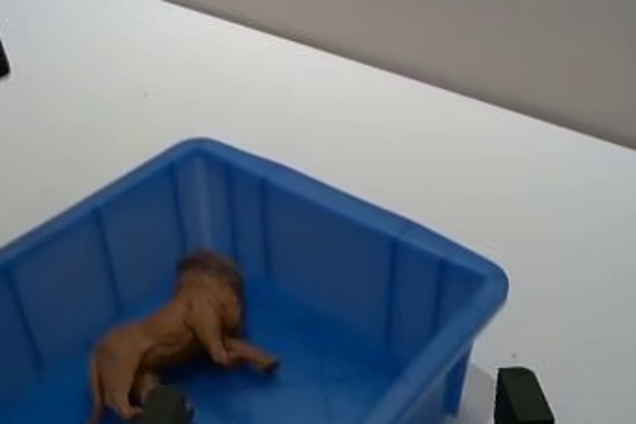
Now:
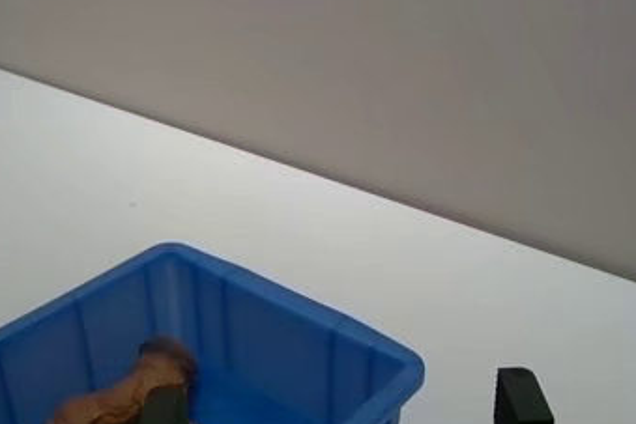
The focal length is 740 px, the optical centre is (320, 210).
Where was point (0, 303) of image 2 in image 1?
[11, 209]
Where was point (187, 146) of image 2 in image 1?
[205, 29]
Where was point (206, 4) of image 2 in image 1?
out of view
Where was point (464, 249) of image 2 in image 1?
[522, 140]
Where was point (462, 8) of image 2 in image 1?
out of view
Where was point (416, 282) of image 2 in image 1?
[470, 178]
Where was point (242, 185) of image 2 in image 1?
[269, 72]
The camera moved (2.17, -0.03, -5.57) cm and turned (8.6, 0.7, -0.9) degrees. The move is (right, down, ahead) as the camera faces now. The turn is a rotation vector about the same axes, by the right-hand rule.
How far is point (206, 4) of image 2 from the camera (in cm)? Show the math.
Match in image 1: out of view, so can't triangulate
Estimated depth ~ 67.3 cm
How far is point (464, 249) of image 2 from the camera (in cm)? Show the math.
Match in image 1: (522, 140)
Lens distortion: small
Without the rotation = (522, 140) rotated by (-8.6, -0.7, 0.9) degrees = (512, 254)
Parallax in x = 512 - 464 = 48 px
Pixels from centre = 512 - 320 = 192 px
Depth = (focal length * move right - pixels from centre * move ahead) / parallax = (740 * 2.17 - 192 * (-5.57)) / 48 = (1605.8 - (-1069.44)) / 48 = 2675.24 / 48 = 55.7 cm
